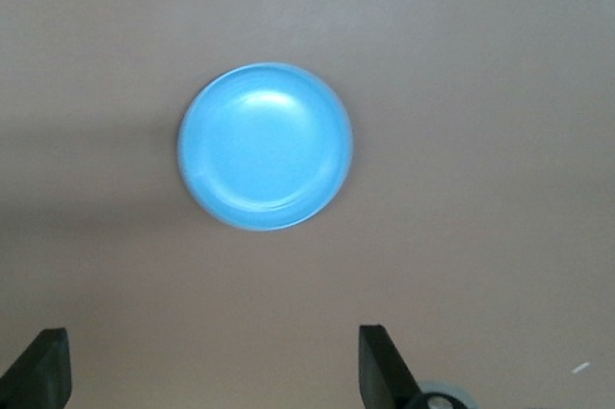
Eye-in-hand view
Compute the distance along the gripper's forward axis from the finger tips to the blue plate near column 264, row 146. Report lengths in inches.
That'd be 17.1 inches.
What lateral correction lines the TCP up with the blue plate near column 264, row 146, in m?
For the blue plate near column 264, row 146: 0.035 meters right.
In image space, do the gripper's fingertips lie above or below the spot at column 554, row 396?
The gripper's fingertips appear above the spot at column 554, row 396 in the image.
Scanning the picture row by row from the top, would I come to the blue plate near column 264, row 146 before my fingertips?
Yes.
